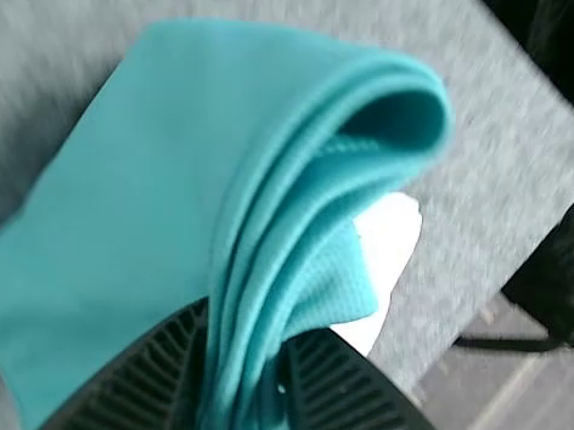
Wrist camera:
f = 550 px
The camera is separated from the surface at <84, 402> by 92 millimetres.
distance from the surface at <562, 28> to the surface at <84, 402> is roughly 468 millimetres
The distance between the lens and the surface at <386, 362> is 321 millimetres.
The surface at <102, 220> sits 197 millimetres from the camera.
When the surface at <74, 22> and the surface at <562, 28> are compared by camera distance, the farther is the surface at <562, 28>.
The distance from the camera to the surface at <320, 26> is 333 millimetres.
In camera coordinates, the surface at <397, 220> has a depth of 297 millimetres.
